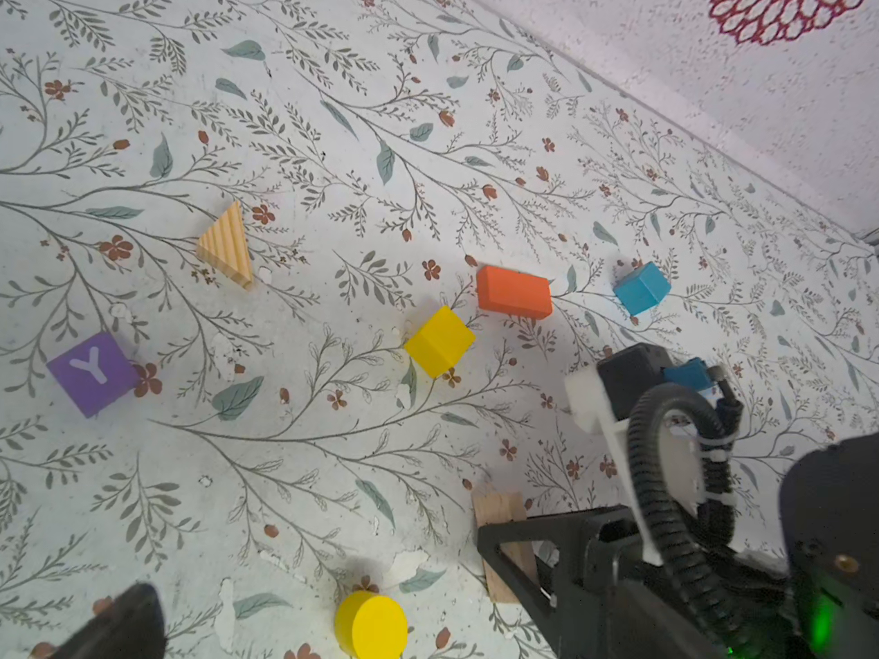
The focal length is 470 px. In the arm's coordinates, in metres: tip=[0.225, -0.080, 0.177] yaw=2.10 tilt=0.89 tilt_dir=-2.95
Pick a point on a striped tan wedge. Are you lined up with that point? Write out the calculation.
Striped tan wedge: at (225, 244)
Going straight down, the gripper lands at: (259, 565)
Error right in the image ~ -0.036 m
Error up in the image ~ 0.168 m
Image right, in the arm's axes = (cos(yaw), sin(yaw)) = (cos(2.10), sin(2.10)) = (-0.505, 0.863)
Image up, in the arm's axes = (-sin(yaw), cos(yaw)) = (-0.863, -0.505)
Move = error right * image right + error up * image up = -0.036 * (-0.505, 0.863) + 0.168 * (-0.863, -0.505) = (-0.127, -0.116) m
Goal = tip + move = (0.225, -0.080) + (-0.127, -0.116) = (0.098, -0.196) m
Length of the move = sqrt((-0.127)**2 + (-0.116)**2) = 0.172 m
Lined up (within 0.02 m)? 0.172 >= 0.02, so no
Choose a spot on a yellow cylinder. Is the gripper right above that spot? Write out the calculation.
Yellow cylinder: at (372, 628)
Going straight down, the gripper lands at: (259, 565)
Error right in the image ~ 0.052 m
Error up in the image ~ -0.027 m
Image right, in the arm's axes = (cos(yaw), sin(yaw)) = (cos(2.10), sin(2.10)) = (-0.505, 0.863)
Image up, in the arm's axes = (-sin(yaw), cos(yaw)) = (-0.863, -0.505)
Move = error right * image right + error up * image up = 0.052 * (-0.505, 0.863) + (-0.027) * (-0.863, -0.505) = (-0.003, 0.059) m
Goal = tip + move = (0.225, -0.080) + (-0.003, 0.059) = (0.222, -0.021) m
Length of the move = sqrt((-0.003)**2 + 0.059**2) = 0.059 m
Lined up (within 0.02 m)? 0.059 >= 0.02, so no
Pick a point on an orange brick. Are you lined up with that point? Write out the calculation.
Orange brick: at (513, 293)
Going straight down, the gripper lands at: (259, 565)
Error right in the image ~ 0.175 m
Error up in the image ~ 0.177 m
Image right, in the arm's axes = (cos(yaw), sin(yaw)) = (cos(2.10), sin(2.10)) = (-0.505, 0.863)
Image up, in the arm's axes = (-sin(yaw), cos(yaw)) = (-0.863, -0.505)
Move = error right * image right + error up * image up = 0.175 * (-0.505, 0.863) + 0.177 * (-0.863, -0.505) = (-0.241, 0.062) m
Goal = tip + move = (0.225, -0.080) + (-0.241, 0.062) = (-0.016, -0.018) m
Length of the move = sqrt((-0.241)**2 + 0.062**2) = 0.249 m
Lined up (within 0.02 m)? 0.249 >= 0.02, so no
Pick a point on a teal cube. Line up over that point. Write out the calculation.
Teal cube: at (641, 287)
Going straight down, the gripper lands at: (259, 565)
Error right in the image ~ 0.309 m
Error up in the image ~ 0.202 m
Image right, in the arm's axes = (cos(yaw), sin(yaw)) = (cos(2.10), sin(2.10)) = (-0.505, 0.863)
Image up, in the arm's axes = (-sin(yaw), cos(yaw)) = (-0.863, -0.505)
Move = error right * image right + error up * image up = 0.309 * (-0.505, 0.863) + 0.202 * (-0.863, -0.505) = (-0.330, 0.165) m
Goal = tip + move = (0.225, -0.080) + (-0.330, 0.165) = (-0.105, 0.085) m
Length of the move = sqrt((-0.330)**2 + 0.165**2) = 0.369 m
Lined up to begin with (within 0.02 m)? 0.369 >= 0.02, so no
